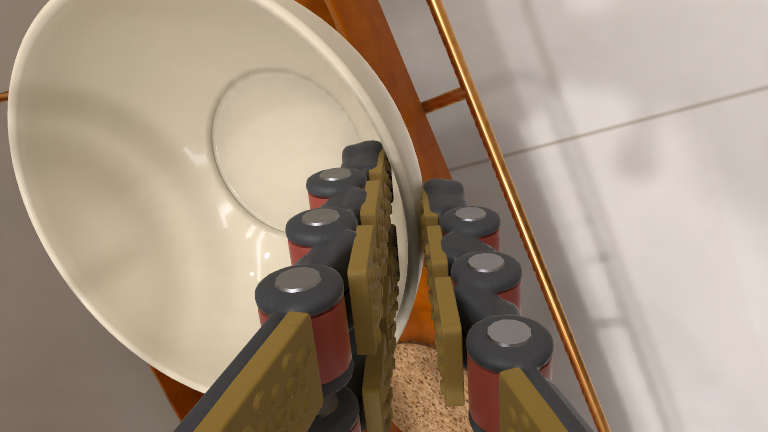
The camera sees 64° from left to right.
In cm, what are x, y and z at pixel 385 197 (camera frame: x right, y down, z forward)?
(0.0, -0.5, 15.8)

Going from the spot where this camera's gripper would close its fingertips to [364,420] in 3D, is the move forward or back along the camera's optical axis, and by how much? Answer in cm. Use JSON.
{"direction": "back", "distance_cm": 3.8}

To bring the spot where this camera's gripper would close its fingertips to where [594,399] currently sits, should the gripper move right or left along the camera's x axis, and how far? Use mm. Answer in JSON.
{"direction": "right", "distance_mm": 138}

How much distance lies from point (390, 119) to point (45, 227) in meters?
0.144

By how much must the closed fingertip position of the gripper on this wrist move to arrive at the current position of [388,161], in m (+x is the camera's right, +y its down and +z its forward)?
(-0.005, -0.021, 0.004)

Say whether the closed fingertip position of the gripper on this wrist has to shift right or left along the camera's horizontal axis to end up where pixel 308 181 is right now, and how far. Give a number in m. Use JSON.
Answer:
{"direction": "left", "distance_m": 0.025}

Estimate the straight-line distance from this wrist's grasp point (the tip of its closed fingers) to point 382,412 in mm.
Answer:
60

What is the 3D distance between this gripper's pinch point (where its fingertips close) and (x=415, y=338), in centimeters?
30.3

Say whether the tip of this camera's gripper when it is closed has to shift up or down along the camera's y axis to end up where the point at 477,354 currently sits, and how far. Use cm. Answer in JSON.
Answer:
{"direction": "down", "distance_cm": 1.8}

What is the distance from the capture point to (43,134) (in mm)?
217

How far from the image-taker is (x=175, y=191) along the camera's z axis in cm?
25.5

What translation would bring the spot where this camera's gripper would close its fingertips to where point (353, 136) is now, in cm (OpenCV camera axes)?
(-1.8, -3.5, 6.1)

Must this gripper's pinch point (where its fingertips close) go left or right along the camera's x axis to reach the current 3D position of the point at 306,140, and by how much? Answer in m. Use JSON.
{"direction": "left", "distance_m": 0.037}

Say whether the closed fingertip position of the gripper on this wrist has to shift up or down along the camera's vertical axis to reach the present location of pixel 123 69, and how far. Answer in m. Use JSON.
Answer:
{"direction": "up", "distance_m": 0.058}

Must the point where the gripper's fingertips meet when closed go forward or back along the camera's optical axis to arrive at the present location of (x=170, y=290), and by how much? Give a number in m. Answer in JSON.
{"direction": "forward", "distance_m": 0.081}

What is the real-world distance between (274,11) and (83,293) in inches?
5.55

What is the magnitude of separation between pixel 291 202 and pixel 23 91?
0.333ft

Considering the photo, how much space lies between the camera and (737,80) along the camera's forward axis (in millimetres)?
515

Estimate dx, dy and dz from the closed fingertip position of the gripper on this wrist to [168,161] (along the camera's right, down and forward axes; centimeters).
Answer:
(-9.5, -2.8, 8.2)

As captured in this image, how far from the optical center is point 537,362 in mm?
100
